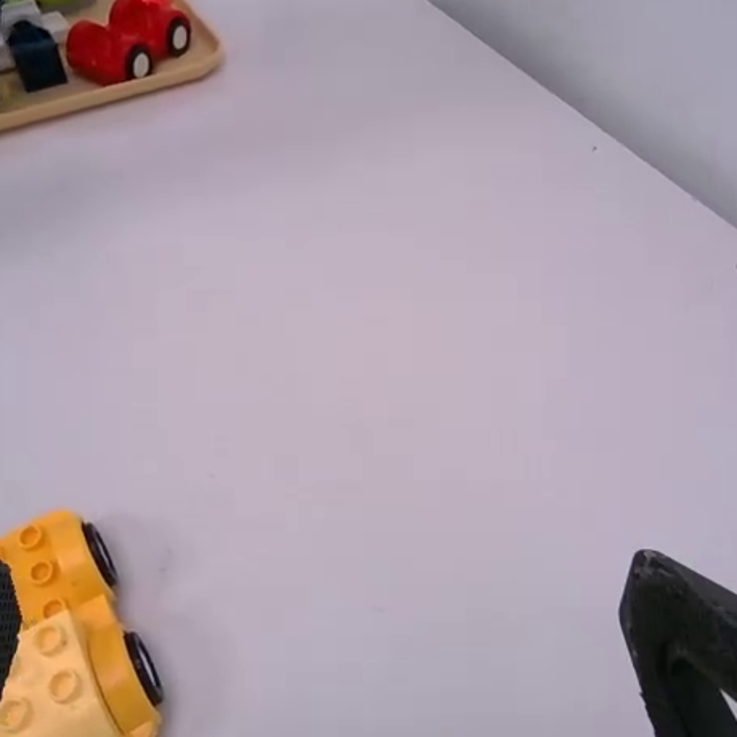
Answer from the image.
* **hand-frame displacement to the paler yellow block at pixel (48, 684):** left by 8.4 cm, down by 10.5 cm, forward by 6.1 cm
